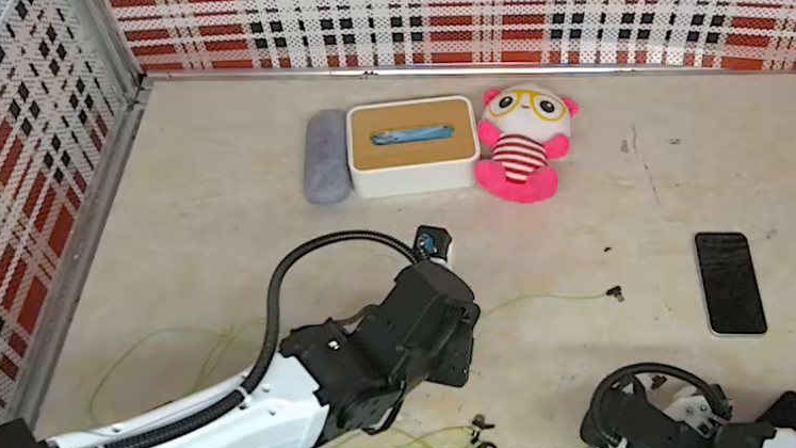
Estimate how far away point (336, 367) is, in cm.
59.0
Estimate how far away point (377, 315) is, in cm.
64.1
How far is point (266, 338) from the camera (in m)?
0.580
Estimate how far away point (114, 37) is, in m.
1.184
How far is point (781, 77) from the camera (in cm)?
125.3
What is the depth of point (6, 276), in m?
0.960
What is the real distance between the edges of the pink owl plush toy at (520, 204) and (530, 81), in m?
0.179
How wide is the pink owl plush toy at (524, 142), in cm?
12.3
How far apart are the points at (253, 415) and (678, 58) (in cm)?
95.4
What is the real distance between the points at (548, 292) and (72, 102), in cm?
72.7
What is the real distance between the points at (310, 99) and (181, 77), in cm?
23.1
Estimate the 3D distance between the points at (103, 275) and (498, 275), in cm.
51.6
